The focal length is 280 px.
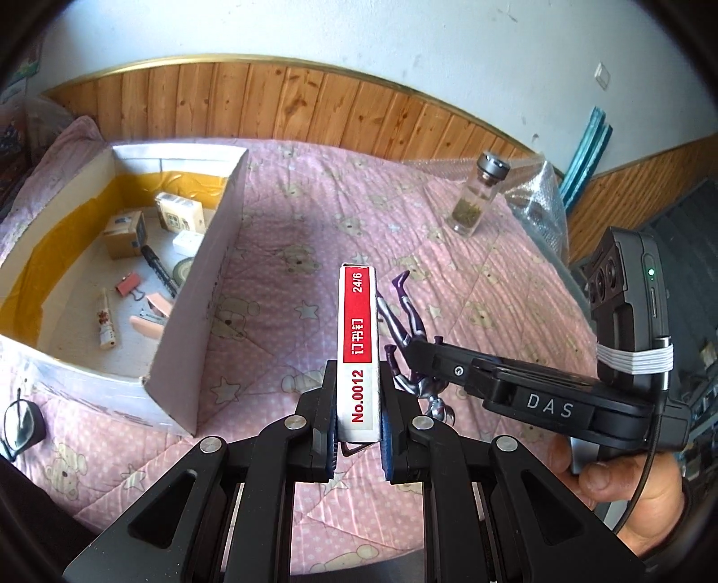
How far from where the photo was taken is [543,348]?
397 mm

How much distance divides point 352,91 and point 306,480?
2.417 ft

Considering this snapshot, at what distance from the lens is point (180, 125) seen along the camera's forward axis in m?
0.50

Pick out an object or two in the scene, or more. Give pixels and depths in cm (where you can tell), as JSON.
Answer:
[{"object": "red-and-white staple box", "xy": [359, 345], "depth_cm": 9.4}, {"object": "open cardboard box", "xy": [210, 268], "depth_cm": 21.0}, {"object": "glass jar", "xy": [478, 197]}]

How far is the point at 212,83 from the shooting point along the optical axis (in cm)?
44.6

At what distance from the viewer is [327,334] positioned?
0.30m

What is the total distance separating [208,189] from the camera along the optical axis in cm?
32.2

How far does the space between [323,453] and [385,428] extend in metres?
0.02

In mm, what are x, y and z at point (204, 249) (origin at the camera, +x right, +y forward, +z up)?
(-109, 177, 34)

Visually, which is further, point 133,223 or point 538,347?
point 538,347

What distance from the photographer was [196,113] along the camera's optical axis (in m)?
0.49

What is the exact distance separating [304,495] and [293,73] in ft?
2.49

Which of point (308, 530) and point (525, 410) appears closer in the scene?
point (525, 410)

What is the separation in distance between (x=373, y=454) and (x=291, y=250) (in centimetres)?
27.2

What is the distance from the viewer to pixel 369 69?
507 millimetres

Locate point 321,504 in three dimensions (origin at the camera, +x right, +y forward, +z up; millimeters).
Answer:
(-28, 184, -173)

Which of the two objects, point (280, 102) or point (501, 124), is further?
point (501, 124)

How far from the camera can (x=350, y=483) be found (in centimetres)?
20.3
